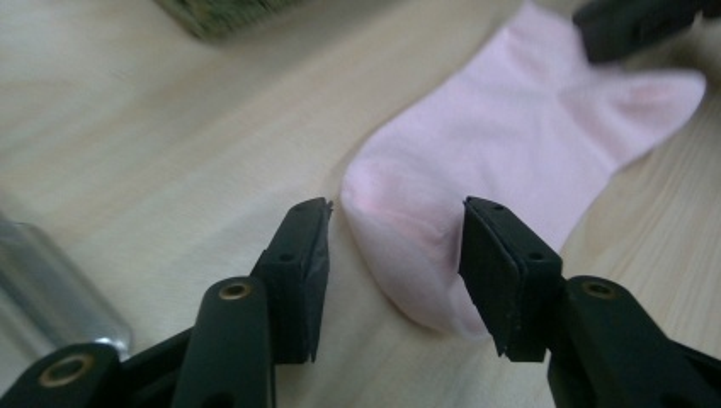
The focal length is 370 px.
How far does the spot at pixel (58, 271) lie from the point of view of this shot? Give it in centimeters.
9.2
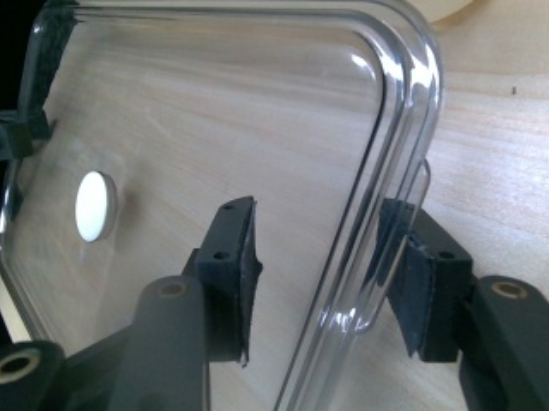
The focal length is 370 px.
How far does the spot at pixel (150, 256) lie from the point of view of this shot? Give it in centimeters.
17.8
